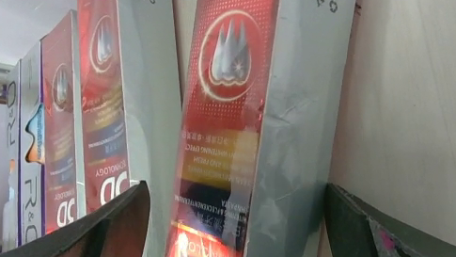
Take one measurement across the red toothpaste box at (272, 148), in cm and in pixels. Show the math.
True size: about 6.1 cm
Opposite edges: (180, 137), (329, 155)
Size in the image = sqrt((329 - 180)^2 + (155 - 137)^2) = 150 px
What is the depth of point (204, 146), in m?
0.143
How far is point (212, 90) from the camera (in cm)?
14.2
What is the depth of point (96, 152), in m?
0.222
